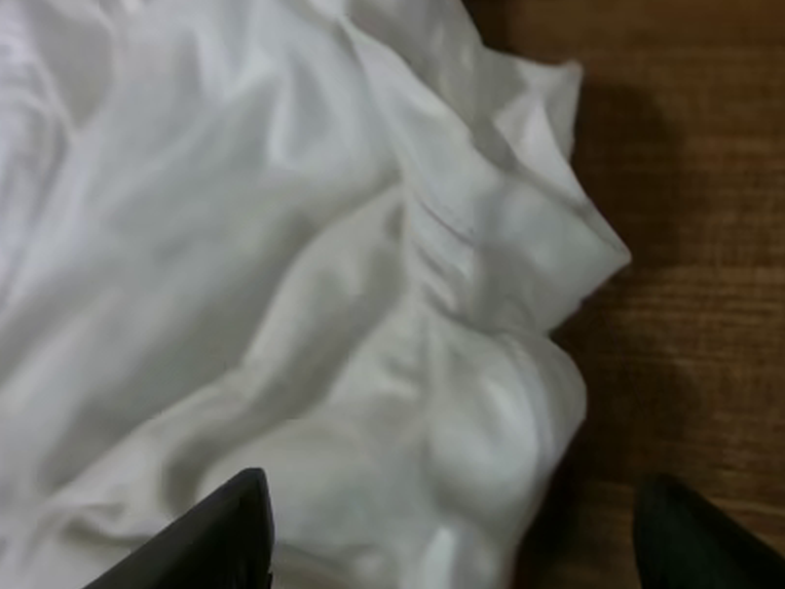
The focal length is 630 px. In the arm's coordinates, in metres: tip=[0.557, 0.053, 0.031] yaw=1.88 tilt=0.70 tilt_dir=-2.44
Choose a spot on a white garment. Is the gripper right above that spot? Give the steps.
White garment: at (260, 242)
Spot straight below the gripper: (503, 483)
Error right in the image ≈ -0.061 m
Error up in the image ≈ 0.051 m
Image right, in the arm's axes = (cos(yaw), sin(yaw)) = (cos(1.88), sin(1.88)) = (-0.304, 0.953)
Image up, in the arm's axes = (-sin(yaw), cos(yaw)) = (-0.953, -0.304)
Move = error right * image right + error up * image up = -0.061 * (-0.304, 0.953) + 0.051 * (-0.953, -0.304) = (-0.030, -0.074) m
Goal = tip + move = (0.557, 0.053) + (-0.030, -0.074) = (0.527, -0.021) m
Distance to move = sqrt((-0.030)^2 + (-0.074)^2) = 0.080 m
Lined up (within 0.02 m)? 0.080 >= 0.02, so no
